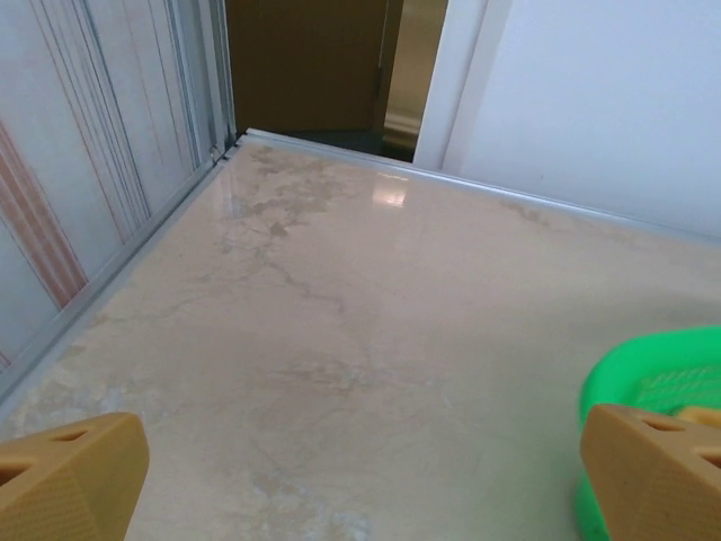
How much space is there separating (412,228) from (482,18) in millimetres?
237

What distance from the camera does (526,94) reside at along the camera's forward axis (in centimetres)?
49.5

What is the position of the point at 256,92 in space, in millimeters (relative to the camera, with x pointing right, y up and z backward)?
(-425, 745, -1866)

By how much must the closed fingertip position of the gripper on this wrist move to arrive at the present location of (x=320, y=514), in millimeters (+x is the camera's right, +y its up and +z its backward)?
(-20, -101, -146)

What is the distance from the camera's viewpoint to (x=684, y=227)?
54.6 cm

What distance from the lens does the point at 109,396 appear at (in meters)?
0.275

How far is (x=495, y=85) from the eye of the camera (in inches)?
19.61

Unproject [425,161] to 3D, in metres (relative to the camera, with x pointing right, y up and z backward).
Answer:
(0.092, 0.140, -0.580)

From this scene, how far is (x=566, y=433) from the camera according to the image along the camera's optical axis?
0.288 meters

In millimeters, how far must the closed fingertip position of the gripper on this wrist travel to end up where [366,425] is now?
196

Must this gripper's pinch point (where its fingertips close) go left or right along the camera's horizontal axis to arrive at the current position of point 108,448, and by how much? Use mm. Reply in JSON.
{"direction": "left", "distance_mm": 48}

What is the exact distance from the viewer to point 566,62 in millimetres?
462

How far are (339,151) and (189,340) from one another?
289 millimetres

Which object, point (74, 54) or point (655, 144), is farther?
point (655, 144)

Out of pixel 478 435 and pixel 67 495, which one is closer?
pixel 67 495

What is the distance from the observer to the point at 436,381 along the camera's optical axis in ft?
1.003

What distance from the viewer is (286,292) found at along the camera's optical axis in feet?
1.148

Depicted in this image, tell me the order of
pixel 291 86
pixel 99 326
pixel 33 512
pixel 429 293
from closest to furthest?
1. pixel 33 512
2. pixel 99 326
3. pixel 429 293
4. pixel 291 86

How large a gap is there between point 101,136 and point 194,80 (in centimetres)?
13.5

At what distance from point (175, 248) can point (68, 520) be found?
323 millimetres

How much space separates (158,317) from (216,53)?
0.295 meters

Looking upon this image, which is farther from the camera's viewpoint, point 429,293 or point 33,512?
point 429,293

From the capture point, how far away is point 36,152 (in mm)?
310

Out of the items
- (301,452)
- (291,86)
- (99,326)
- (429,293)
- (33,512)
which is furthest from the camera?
(291,86)

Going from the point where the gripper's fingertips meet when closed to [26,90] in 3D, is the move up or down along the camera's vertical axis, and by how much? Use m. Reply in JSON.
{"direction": "up", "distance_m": 0.153}

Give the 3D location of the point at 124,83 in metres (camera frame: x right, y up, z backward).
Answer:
(-0.200, 0.158, -0.375)

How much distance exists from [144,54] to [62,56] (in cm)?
9.0
